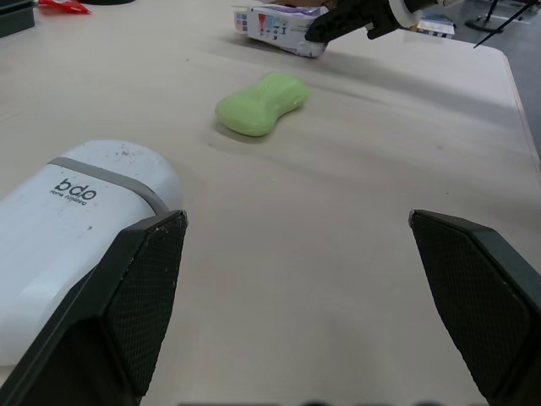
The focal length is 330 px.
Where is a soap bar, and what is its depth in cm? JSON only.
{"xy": [259, 102], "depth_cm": 25.7}
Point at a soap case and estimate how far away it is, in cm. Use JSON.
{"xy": [68, 228], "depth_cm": 12.7}
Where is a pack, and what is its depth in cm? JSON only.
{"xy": [279, 19], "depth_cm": 38.0}
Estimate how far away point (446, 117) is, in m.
0.34
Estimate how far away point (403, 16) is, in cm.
32.0
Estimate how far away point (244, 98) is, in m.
0.26
